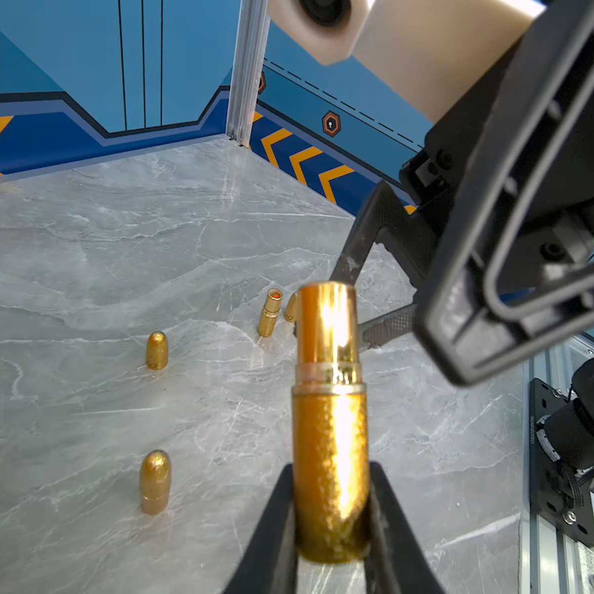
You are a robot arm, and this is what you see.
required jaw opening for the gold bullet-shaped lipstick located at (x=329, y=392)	1.7 cm
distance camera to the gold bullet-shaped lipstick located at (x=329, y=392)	7.4 cm
